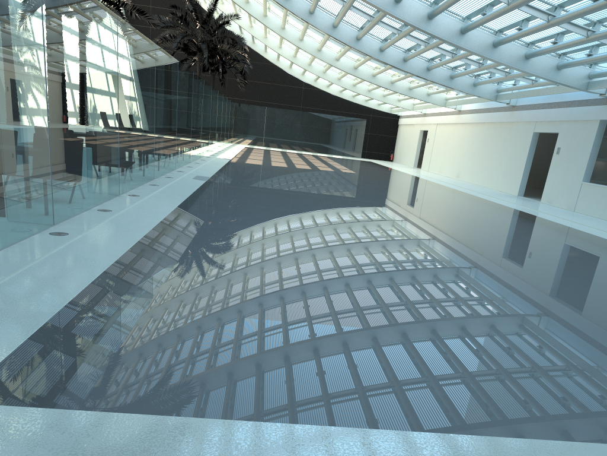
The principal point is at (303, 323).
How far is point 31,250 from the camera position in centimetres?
492

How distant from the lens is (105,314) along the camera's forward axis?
373cm

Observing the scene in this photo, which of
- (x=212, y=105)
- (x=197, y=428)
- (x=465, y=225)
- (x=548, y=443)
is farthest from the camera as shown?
(x=212, y=105)

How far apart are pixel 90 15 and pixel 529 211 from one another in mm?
12061

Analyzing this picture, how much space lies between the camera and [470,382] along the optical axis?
3.34 meters

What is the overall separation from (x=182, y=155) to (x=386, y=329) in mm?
12532

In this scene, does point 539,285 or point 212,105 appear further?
point 212,105

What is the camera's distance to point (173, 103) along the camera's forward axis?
42.3ft

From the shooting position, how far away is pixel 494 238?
9.16m

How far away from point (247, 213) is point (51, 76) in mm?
3683

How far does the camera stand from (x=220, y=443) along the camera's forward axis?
2.38m

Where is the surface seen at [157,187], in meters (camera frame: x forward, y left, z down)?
(10.09, 2.85, -2.66)

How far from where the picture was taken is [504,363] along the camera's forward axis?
12.2 ft

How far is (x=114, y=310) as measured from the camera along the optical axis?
3.81 m

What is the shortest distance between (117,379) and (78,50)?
17.4ft

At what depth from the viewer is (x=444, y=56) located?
1793cm

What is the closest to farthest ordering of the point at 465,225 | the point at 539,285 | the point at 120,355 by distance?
the point at 120,355 < the point at 539,285 < the point at 465,225

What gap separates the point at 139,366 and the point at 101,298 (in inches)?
49.7

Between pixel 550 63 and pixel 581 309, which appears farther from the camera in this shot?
pixel 550 63

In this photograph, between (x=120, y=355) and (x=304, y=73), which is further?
(x=304, y=73)

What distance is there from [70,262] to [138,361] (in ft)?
7.25

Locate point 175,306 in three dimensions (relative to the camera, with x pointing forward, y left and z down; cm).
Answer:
(406, 100, -14)

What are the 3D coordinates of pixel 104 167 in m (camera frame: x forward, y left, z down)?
(7.69, 2.97, -2.33)
